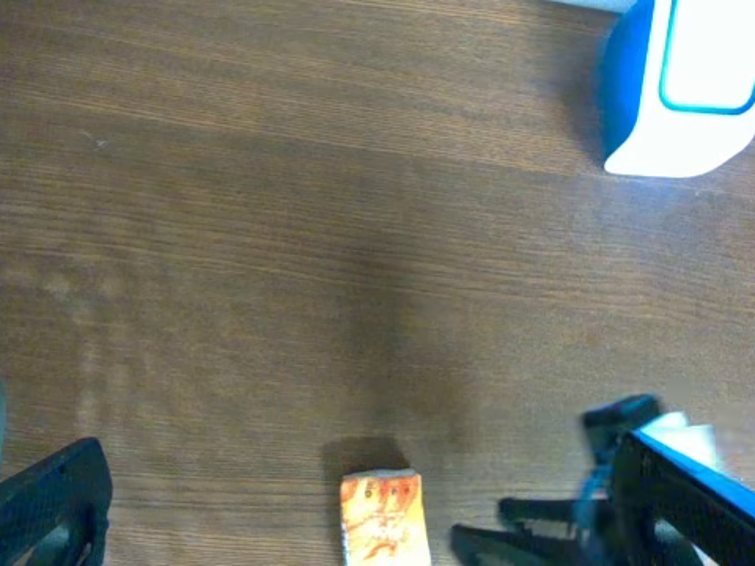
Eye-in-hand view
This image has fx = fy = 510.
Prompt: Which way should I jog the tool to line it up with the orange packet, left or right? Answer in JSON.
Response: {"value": "right"}

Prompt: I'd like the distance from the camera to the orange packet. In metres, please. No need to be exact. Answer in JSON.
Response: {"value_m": 0.33}

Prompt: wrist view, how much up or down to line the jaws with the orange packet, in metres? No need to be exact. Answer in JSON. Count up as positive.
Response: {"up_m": -0.22}

